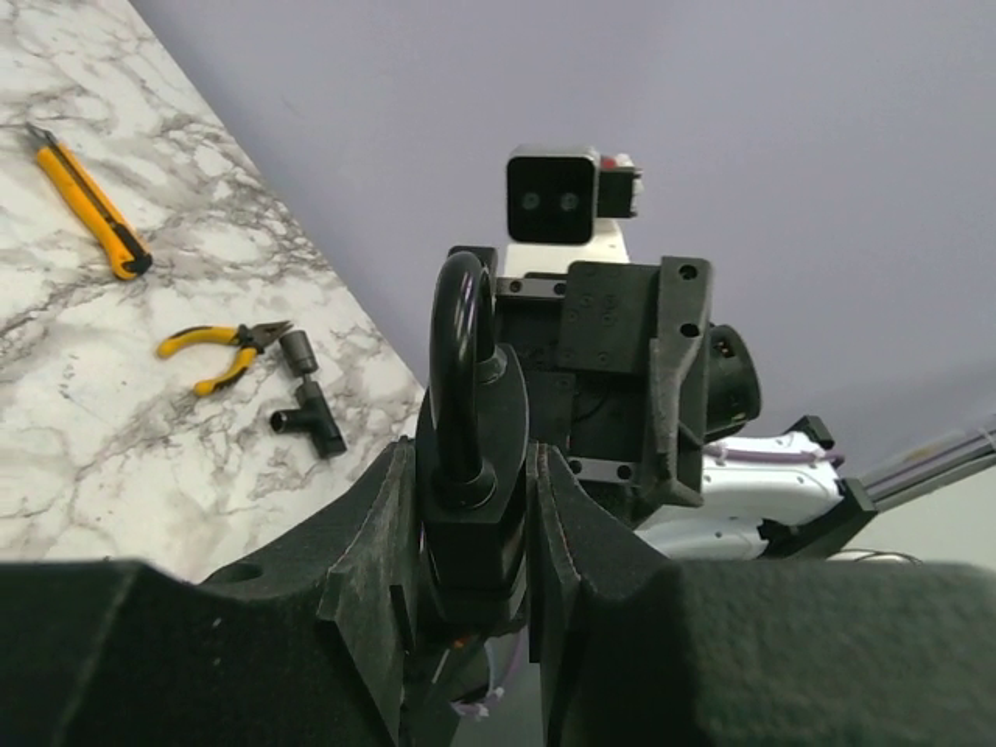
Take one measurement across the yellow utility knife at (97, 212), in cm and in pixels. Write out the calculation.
True span ≈ 14.7 cm
Endpoints: (40, 128), (140, 275)
Apparent span = sqrt((140 - 40)^2 + (275 - 128)^2) = 178 px
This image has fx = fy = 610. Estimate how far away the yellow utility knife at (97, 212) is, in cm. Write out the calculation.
Distance from the camera = focal length * true span / apparent span = 610 * 14.7 / 178 = 50.4 cm
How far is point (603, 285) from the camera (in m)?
0.260
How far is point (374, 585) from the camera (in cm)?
8.9
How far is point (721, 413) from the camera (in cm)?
32.0
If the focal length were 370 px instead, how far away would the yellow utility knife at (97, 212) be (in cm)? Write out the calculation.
Distance from the camera = focal length * true span / apparent span = 370 * 14.7 / 178 = 30.6 cm
